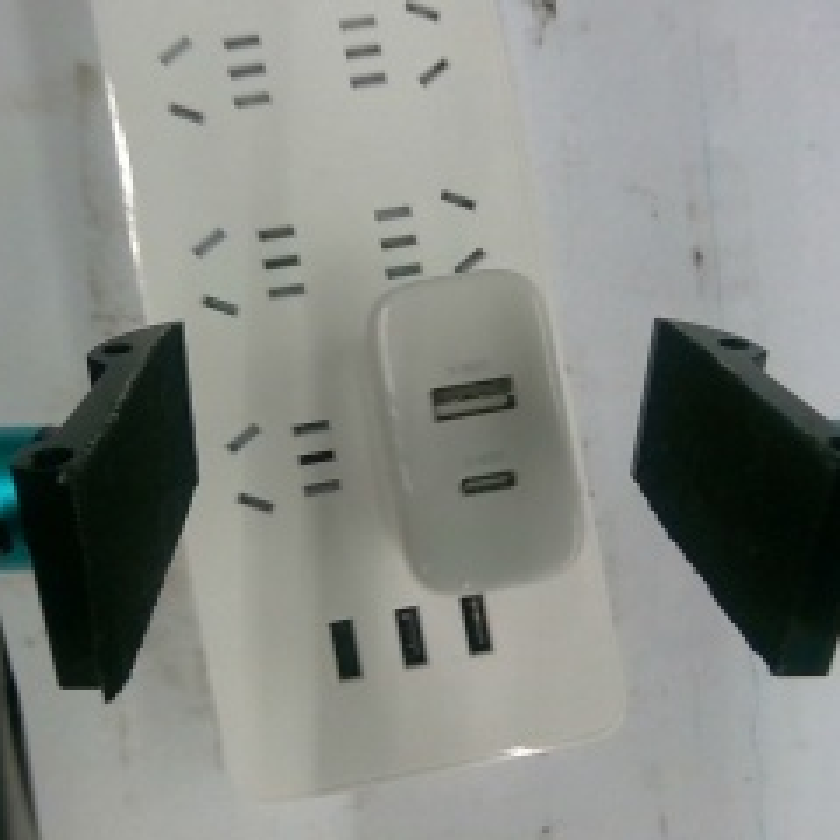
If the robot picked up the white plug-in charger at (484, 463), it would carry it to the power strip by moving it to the left in the frame.
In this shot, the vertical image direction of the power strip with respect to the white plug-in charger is up.
